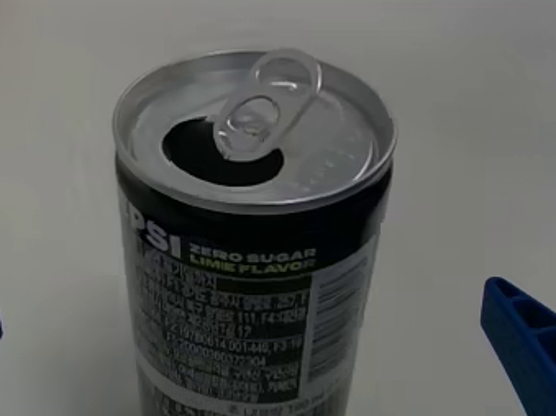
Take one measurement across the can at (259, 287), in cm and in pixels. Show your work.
Actual size ≈ 4.8 cm
Opposite edges: (129, 298), (369, 278)
Apparent size = √((369 - 129)² + (298 - 278)²) = 241 px
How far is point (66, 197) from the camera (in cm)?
25.6
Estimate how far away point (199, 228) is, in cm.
10.5
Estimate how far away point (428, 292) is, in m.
0.22
